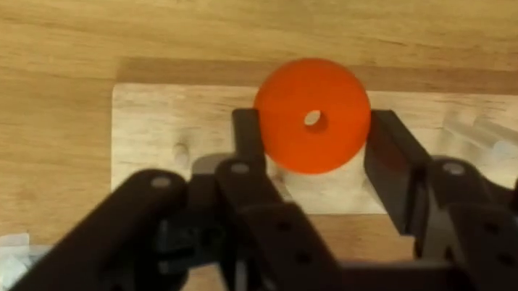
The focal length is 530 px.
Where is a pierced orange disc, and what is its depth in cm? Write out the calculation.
Position in the image: (312, 100)
Opposite edges: (301, 59), (328, 171)
Size in pixels = sqrt((328 - 301)^2 + (171 - 59)^2) = 115 px
True size: about 3.6 cm
Depth = focal length * true size / size in pixels = 530 * 3.6 / 115 = 16.6 cm
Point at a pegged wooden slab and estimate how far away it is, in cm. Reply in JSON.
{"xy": [167, 116], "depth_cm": 20.8}
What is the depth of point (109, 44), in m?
0.21
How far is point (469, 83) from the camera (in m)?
0.23
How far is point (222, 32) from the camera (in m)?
0.22
